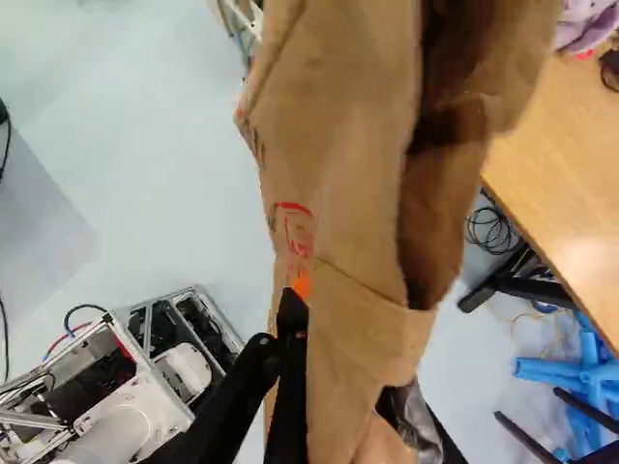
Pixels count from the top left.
Operator: whether the spot at (545, 440) is farther from the viewer than the spot at (171, 350)
Robot: Yes
Operator: Locate the tabletop with one point.
Robot: (566, 169)
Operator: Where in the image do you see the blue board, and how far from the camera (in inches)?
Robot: The camera can't see the blue board from here.
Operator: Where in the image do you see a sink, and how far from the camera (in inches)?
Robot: I can't spot any sink.
